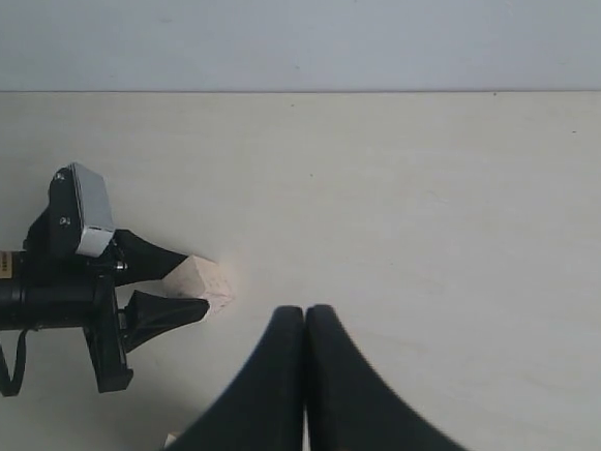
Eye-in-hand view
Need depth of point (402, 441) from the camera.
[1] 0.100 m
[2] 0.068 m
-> 2
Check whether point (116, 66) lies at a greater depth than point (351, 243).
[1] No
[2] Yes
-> 2
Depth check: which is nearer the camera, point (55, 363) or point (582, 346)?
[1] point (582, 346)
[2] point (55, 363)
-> 1
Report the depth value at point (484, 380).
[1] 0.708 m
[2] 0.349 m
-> 2
